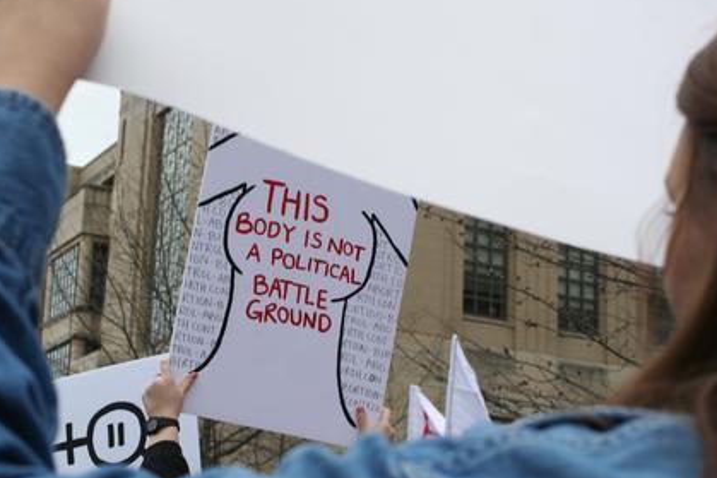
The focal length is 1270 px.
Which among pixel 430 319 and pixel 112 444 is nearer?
pixel 112 444

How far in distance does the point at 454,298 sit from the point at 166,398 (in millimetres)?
17696

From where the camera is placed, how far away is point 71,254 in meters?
28.6

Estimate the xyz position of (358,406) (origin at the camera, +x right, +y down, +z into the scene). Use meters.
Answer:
(0.00, 0.60, 4.52)

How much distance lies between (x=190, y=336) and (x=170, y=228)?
1522 cm

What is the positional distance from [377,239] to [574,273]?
17.2 m

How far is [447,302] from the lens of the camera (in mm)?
21713

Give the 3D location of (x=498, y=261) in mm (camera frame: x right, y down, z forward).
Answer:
(2480, 393, 22511)

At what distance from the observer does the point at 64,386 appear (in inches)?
217

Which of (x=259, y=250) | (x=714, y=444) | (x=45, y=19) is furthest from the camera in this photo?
(x=259, y=250)

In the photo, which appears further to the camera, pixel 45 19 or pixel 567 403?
pixel 567 403

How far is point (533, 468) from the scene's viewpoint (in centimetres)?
81

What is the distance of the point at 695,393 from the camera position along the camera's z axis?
34.2 inches

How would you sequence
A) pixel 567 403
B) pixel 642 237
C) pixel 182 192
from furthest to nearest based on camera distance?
pixel 182 192, pixel 567 403, pixel 642 237

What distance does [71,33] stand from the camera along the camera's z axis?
0.96 m

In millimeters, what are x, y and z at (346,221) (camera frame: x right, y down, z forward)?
(-45, -64, 4728)

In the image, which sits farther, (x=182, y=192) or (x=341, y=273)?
(x=182, y=192)

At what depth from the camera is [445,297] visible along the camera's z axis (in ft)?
71.3

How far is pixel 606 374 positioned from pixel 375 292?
17549 mm

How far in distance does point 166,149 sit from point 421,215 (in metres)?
4.80

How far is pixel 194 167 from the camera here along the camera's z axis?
19963mm

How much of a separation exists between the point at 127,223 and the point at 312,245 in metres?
15.5

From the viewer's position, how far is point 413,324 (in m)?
21.2
